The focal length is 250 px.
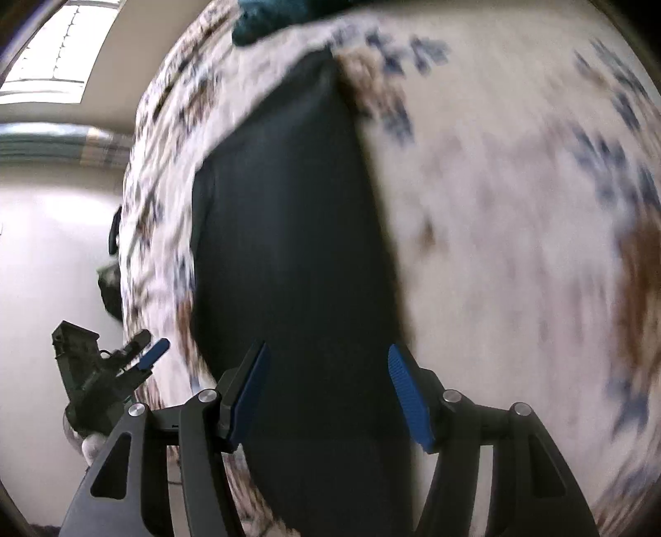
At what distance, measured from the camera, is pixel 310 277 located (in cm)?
22.9

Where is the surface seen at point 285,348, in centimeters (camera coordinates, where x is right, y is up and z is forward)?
(-4.4, -6.8, 24.2)

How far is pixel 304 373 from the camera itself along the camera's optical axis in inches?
9.06

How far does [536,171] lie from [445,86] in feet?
0.365

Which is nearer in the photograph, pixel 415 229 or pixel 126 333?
pixel 415 229

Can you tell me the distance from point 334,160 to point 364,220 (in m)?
0.067

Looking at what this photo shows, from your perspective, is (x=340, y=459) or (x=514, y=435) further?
(x=340, y=459)

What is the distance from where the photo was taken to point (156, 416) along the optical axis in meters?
0.061

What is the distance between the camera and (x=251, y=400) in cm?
8.3

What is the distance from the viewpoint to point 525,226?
14.4 cm

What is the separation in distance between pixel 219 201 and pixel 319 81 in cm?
19.8

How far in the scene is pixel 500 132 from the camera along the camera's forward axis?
145 mm

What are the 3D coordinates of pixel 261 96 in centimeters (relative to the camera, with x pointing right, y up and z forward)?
(-10.2, 27.1, 29.5)

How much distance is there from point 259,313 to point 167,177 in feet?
1.513

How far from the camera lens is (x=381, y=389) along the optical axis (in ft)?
0.643

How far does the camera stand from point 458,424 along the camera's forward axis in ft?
0.191

